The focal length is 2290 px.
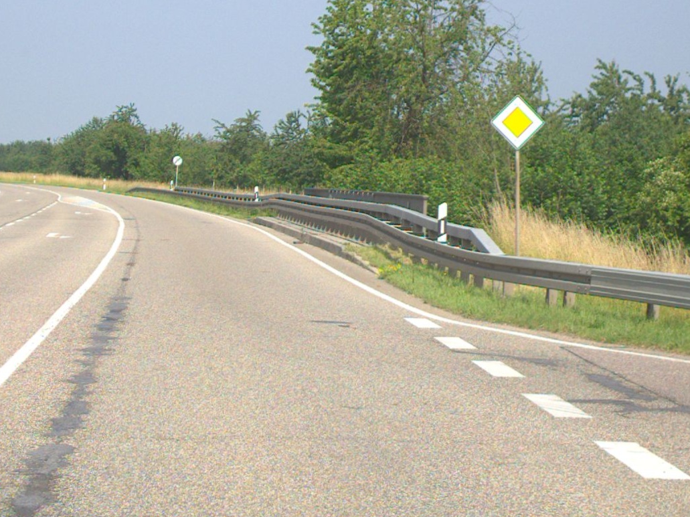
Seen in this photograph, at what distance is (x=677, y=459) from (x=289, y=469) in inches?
86.9

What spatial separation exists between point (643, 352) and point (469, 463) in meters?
7.60

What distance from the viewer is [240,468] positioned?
11.1 meters

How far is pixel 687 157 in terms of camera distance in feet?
230

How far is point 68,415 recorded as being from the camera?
13.2m

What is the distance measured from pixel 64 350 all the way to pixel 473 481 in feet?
23.1

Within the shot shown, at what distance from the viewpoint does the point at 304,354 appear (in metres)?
17.5

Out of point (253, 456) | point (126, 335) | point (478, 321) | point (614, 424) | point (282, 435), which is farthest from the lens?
point (478, 321)

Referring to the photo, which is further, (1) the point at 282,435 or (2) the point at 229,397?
(2) the point at 229,397

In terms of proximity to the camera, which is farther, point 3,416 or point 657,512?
point 3,416

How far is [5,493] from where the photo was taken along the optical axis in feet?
33.1

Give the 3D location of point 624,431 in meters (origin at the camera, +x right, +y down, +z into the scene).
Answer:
(1.58, 0.98, 13.11)

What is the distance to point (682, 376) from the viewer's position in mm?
16816

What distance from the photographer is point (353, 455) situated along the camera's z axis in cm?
1162

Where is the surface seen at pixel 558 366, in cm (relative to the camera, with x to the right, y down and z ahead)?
(160, 81, 1730)

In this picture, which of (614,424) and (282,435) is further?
(614,424)

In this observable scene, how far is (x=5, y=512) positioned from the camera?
960cm

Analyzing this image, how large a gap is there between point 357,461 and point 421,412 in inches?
92.5

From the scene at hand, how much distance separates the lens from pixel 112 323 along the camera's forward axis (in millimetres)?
20555

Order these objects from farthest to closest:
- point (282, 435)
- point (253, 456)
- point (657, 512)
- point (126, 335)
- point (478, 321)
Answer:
point (478, 321), point (126, 335), point (282, 435), point (253, 456), point (657, 512)

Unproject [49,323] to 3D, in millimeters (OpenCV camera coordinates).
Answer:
(-2618, 572, 20294)

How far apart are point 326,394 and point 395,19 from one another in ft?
214

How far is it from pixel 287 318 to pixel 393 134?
49.7 m
